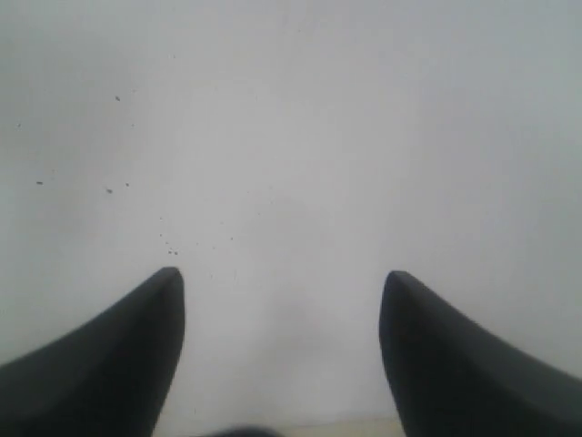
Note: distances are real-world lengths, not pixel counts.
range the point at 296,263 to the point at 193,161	25.5cm
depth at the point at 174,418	76.0cm
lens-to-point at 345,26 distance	73.9cm
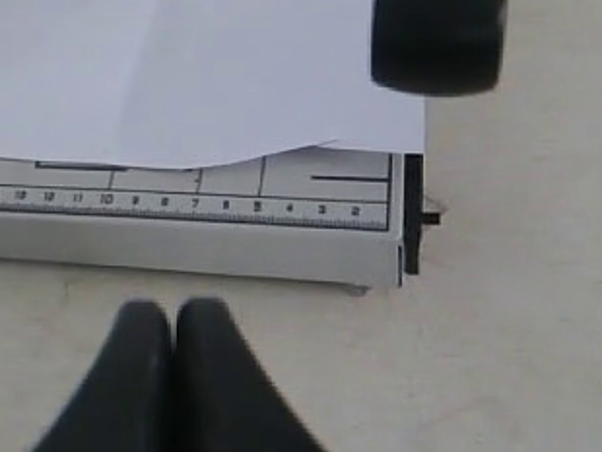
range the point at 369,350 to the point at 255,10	12.5cm
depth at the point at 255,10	34.2cm
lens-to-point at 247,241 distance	30.5cm
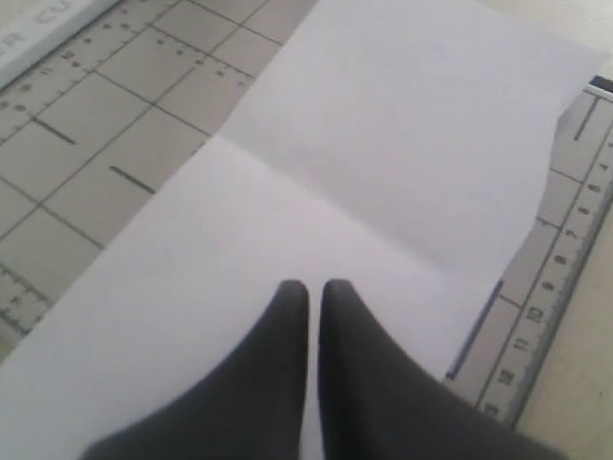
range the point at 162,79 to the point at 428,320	12.8cm
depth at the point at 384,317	15.1cm
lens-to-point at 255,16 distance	21.4cm
